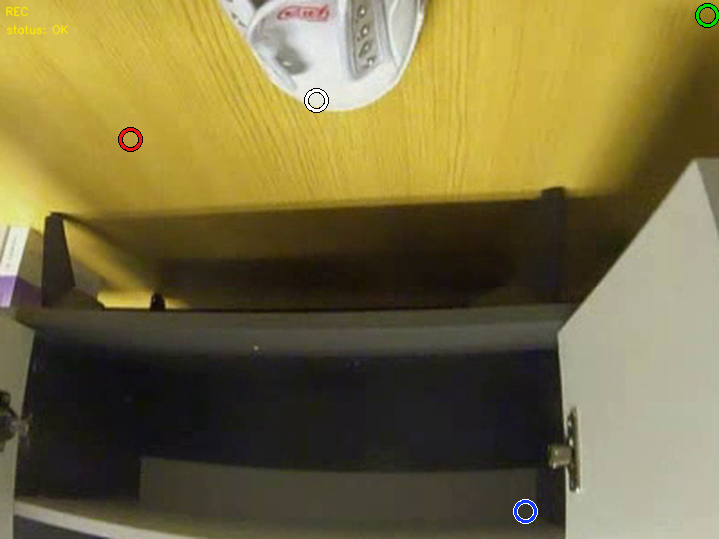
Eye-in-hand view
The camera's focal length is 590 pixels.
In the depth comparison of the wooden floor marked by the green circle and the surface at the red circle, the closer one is the wooden floor marked by the green circle.
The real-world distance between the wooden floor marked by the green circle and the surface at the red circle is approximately 40.8cm.
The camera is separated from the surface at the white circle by 28.3cm.
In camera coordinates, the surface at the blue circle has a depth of 60.3cm.
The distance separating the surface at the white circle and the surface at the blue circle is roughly 57.2cm.
